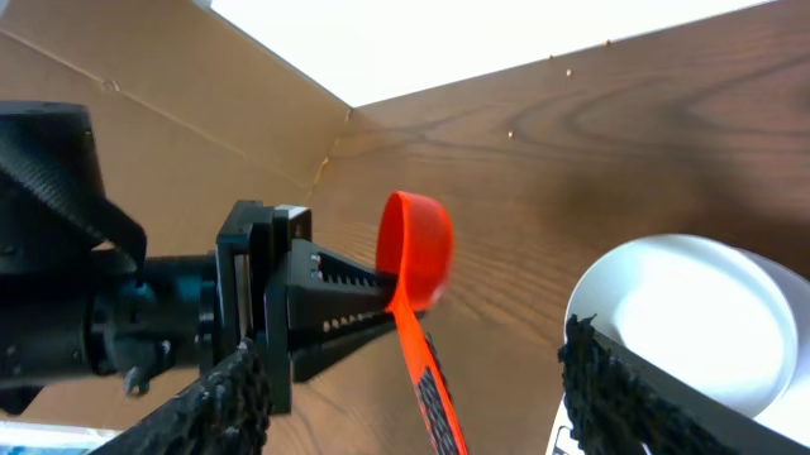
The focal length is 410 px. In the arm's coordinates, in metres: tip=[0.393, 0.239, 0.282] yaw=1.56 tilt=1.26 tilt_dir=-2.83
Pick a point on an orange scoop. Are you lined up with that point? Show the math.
Orange scoop: pixel (414, 242)
Spot straight below the gripper: below the picture
Offset right in the picture ≈ -0.033 m
Offset up in the picture ≈ 0.080 m
Picture right, in the arm's axes = (cos(yaw), sin(yaw)) = (cos(1.56), sin(1.56)) = (0.011, 1.000)
Picture up, in the arm's axes = (-sin(yaw), cos(yaw)) = (-1.000, 0.011)
Move = offset right × picture right + offset up × picture up = -0.033 × (0.011, 1.000) + 0.080 × (-1.000, 0.011) = (-0.080, -0.032) m
Goal = tip + move = (0.393, 0.239) + (-0.080, -0.032) = (0.313, 0.207) m
Length of the move = √((-0.080)² + (-0.032)²) = 0.086 m
Lined up (within 0.02 m)? 0.086 ≥ 0.02, so no
